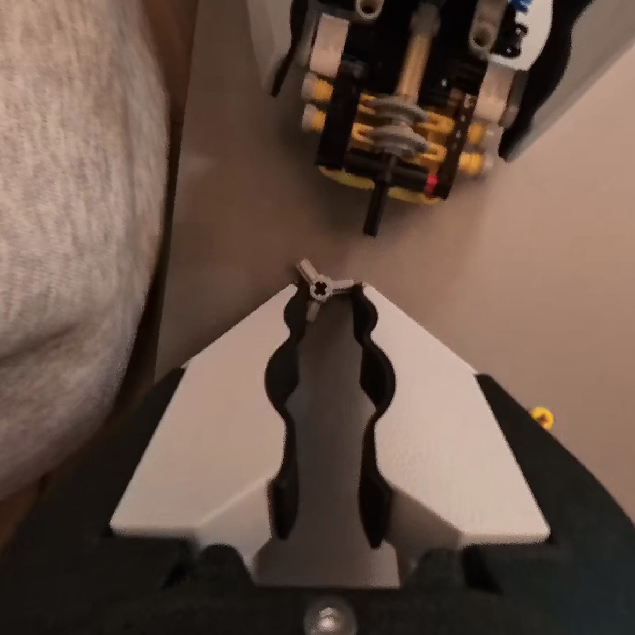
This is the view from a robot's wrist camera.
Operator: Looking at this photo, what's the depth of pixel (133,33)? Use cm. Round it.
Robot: Looks like 15 centimetres.
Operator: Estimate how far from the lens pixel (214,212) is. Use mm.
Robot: It's roughly 159 millimetres from the lens.
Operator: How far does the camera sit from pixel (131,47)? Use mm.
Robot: Approximately 148 millimetres.
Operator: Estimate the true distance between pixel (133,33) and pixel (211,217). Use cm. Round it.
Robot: Around 6 centimetres.
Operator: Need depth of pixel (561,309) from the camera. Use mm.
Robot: It's about 153 millimetres away.
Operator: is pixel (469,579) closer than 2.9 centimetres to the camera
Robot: No.
